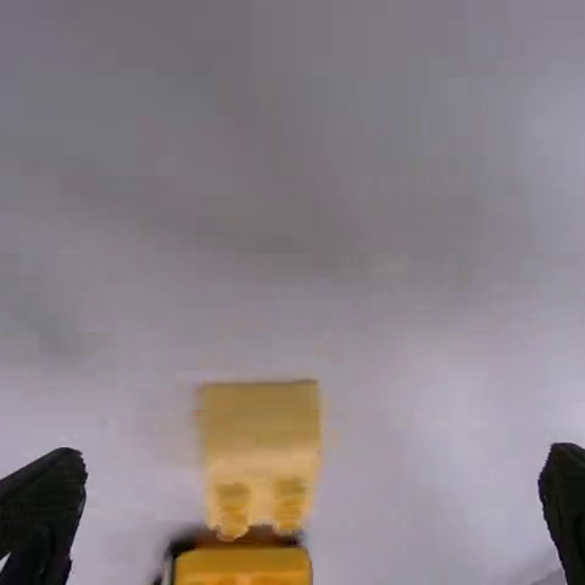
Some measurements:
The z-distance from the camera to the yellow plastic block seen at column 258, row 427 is 13.5 centimeters.
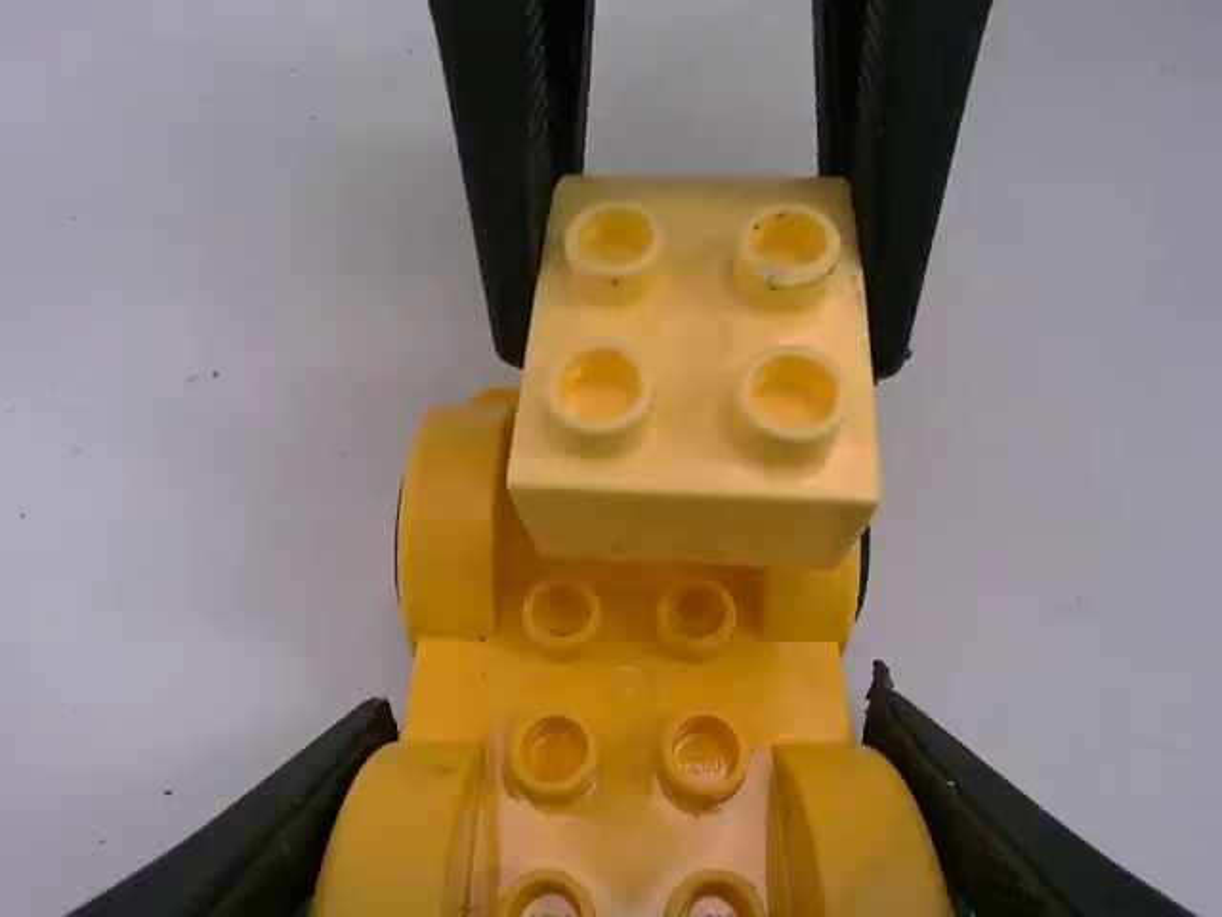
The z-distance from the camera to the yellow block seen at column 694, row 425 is 6.7 centimeters.
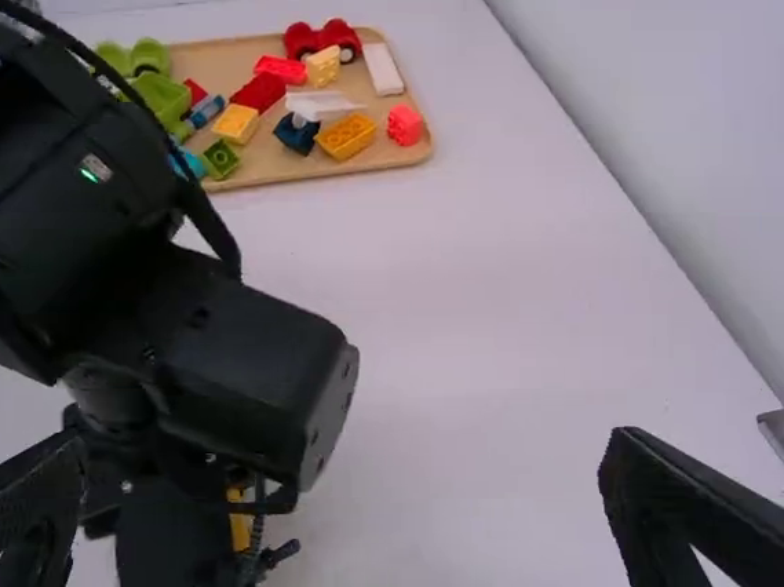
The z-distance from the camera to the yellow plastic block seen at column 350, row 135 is 56.7 centimeters.
